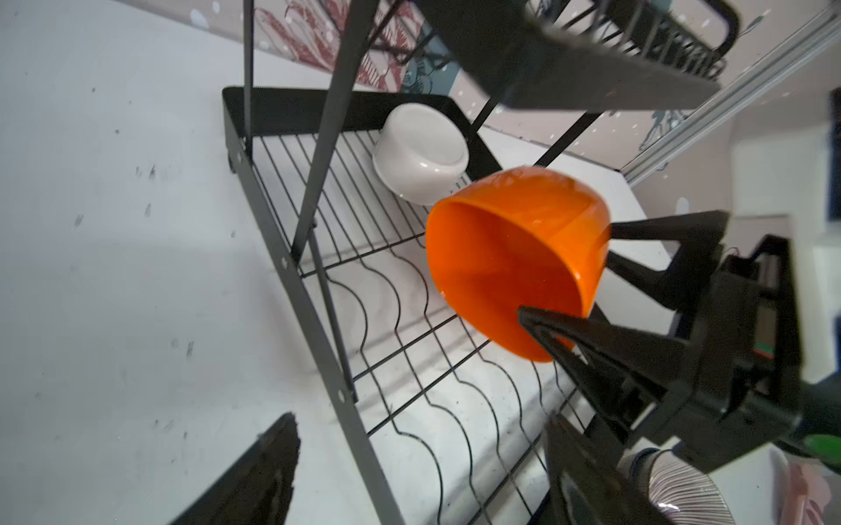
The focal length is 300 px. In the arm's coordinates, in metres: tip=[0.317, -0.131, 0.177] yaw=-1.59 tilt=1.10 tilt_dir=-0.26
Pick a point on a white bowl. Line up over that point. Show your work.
White bowl: at (422, 157)
Where the gripper would land: (319, 449)
Error right in the image ≈ 0.045 m
Error up in the image ≈ 0.237 m
Image right, in the arm's axes = (cos(yaw), sin(yaw)) = (cos(-1.59), sin(-1.59)) = (-0.019, -1.000)
Image up, in the arm's axes = (-sin(yaw), cos(yaw)) = (1.000, -0.019)
Move = error right * image right + error up * image up = 0.045 * (-0.019, -1.000) + 0.237 * (1.000, -0.019) = (0.236, -0.050) m
Target = tip + move = (0.317, -0.131) + (0.236, -0.050) = (0.553, -0.181) m
Length of the move = sqrt(0.236^2 + (-0.050)^2) = 0.241 m
Lined up before the move (within 0.02 m)? 0.241 >= 0.02, so no
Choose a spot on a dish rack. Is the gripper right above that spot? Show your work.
Dish rack: at (442, 405)
Where the gripper would land: (319, 449)
Error right in the image ≈ 0.098 m
Error up in the image ≈ 0.033 m
Image right, in the arm's axes = (cos(yaw), sin(yaw)) = (cos(-1.59), sin(-1.59)) = (-0.019, -1.000)
Image up, in the arm's axes = (-sin(yaw), cos(yaw)) = (1.000, -0.019)
Move = error right * image right + error up * image up = 0.098 * (-0.019, -1.000) + 0.033 * (1.000, -0.019) = (0.031, -0.099) m
Target = tip + move = (0.317, -0.131) + (0.031, -0.099) = (0.348, -0.230) m
Length of the move = sqrt(0.031^2 + (-0.099)^2) = 0.104 m
Lined up (within 0.02 m)? 0.104 >= 0.02, so no
